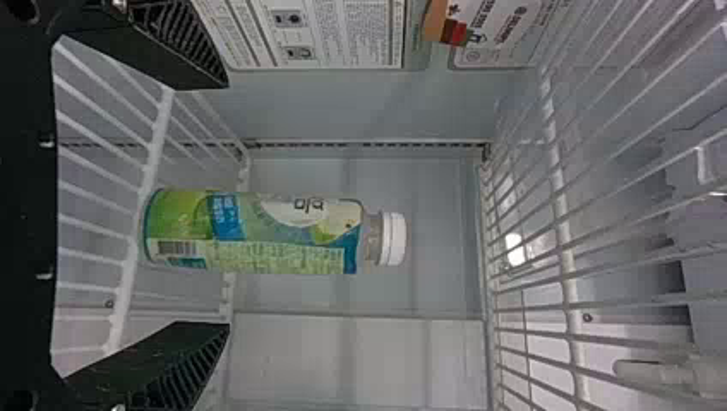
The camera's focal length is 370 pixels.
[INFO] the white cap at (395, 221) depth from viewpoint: 0.26 metres
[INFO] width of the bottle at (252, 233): 0.05 metres
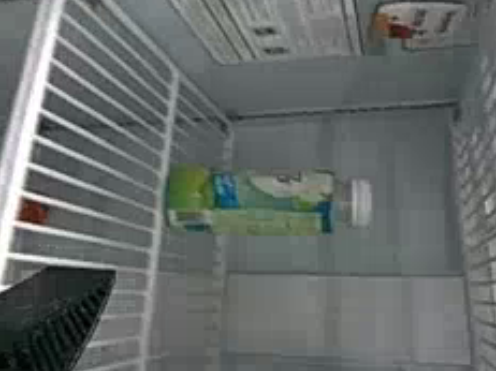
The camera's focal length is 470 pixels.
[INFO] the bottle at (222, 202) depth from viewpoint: 0.40 metres
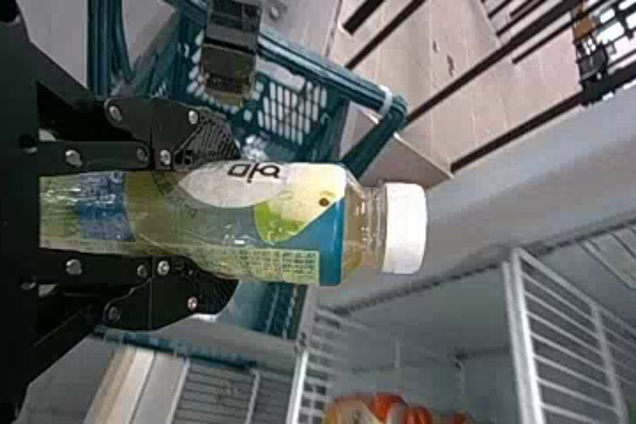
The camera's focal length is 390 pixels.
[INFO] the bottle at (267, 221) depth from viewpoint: 0.15 metres
